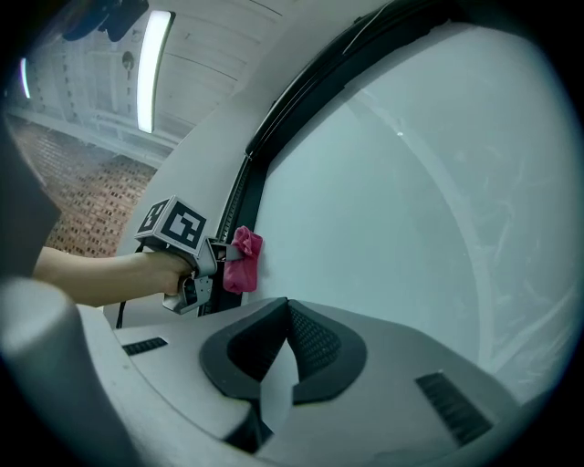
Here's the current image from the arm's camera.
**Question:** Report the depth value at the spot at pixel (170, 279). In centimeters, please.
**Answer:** Estimated at 14.9 cm.

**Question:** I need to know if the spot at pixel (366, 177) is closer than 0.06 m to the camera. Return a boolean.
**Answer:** False

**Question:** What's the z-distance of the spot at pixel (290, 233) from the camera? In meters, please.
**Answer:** Roughly 0.246 m from the viewpoint.

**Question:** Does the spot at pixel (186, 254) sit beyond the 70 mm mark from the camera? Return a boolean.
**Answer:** True

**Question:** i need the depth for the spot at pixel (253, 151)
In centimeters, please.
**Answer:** I'd say 47.8 cm.

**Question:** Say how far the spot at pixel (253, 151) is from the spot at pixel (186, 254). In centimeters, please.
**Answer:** Estimated: 46.3 cm.

